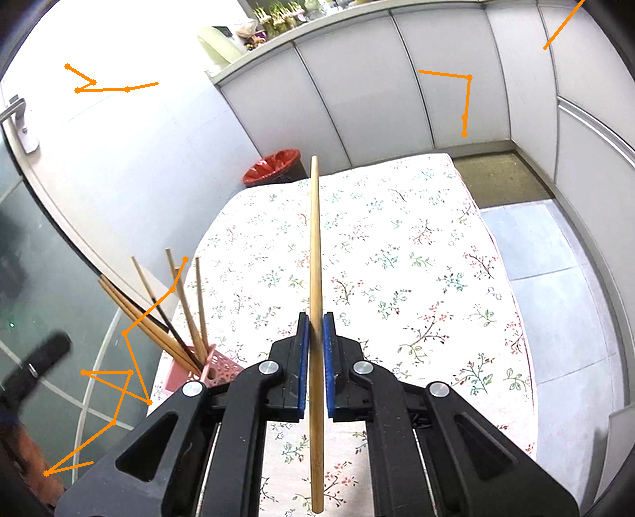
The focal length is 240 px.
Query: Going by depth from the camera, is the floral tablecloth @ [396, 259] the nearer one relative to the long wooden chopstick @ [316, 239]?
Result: Nope.
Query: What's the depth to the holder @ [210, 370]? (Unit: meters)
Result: 0.234 metres.
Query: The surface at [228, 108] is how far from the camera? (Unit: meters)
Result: 0.919 metres.
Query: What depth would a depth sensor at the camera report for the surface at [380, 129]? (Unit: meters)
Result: 0.921 metres.
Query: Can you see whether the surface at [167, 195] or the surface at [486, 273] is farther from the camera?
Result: The surface at [167, 195].
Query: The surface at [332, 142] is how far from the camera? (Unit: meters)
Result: 1.009 metres.
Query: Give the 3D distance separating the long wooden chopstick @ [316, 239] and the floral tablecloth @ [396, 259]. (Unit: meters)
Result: 0.236 metres.
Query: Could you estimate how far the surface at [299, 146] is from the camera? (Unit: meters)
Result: 1.052 metres.
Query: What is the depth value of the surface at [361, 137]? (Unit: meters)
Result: 0.970 metres.
